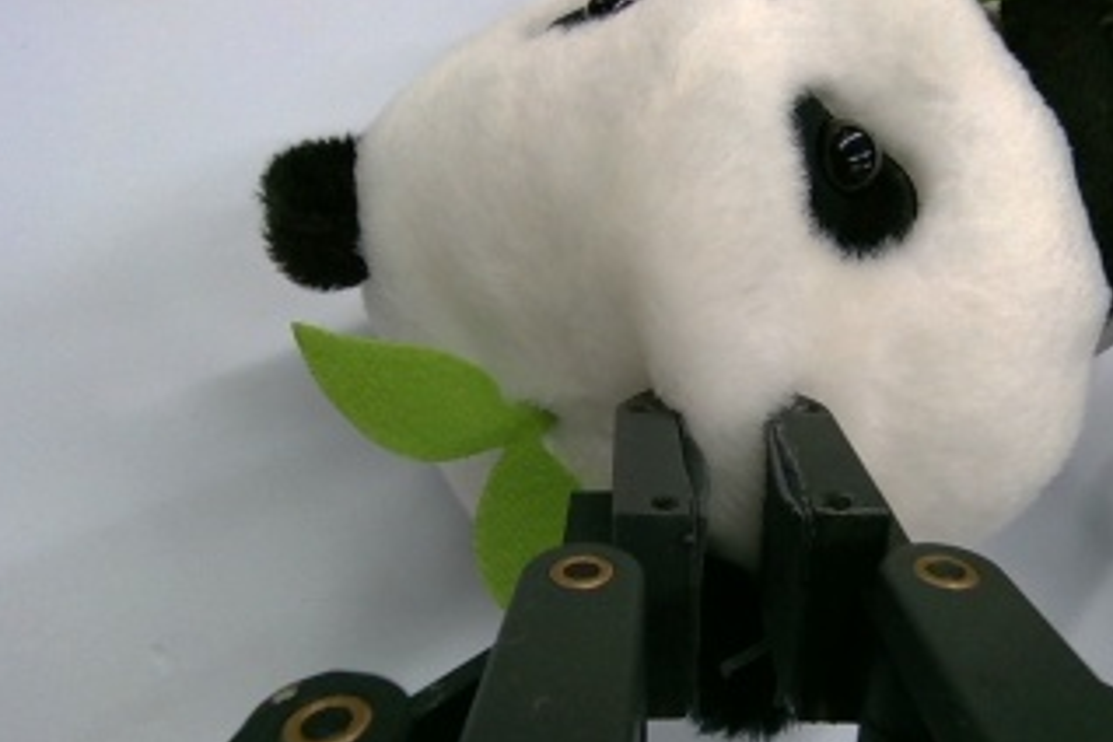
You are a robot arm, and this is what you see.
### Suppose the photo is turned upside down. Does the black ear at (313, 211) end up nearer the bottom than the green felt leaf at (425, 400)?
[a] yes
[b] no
a

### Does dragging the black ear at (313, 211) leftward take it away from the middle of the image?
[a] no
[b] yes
b

